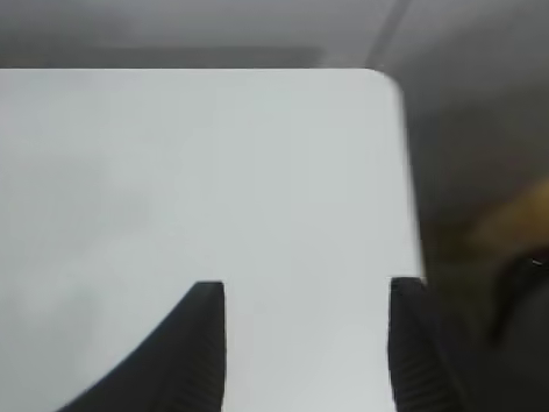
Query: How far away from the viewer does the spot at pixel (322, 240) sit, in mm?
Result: 421 mm
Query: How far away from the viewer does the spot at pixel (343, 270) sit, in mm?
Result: 414 mm
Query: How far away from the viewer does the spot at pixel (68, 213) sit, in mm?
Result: 400 mm
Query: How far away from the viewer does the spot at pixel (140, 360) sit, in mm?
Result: 90 mm
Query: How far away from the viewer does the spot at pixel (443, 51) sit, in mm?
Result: 577 mm
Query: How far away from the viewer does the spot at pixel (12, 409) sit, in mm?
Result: 349 mm
